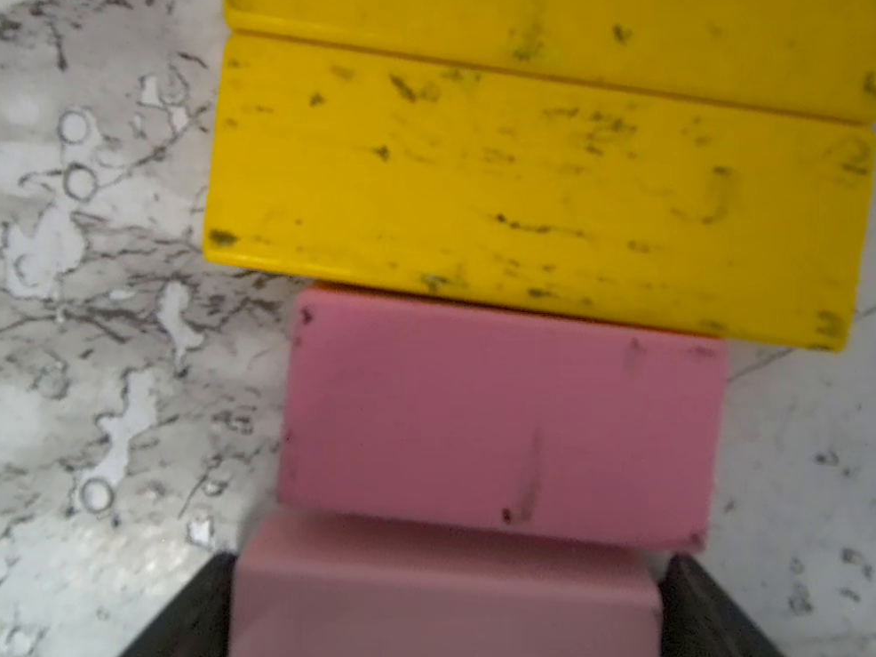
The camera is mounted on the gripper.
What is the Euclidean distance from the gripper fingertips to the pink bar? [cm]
around 3.4 cm
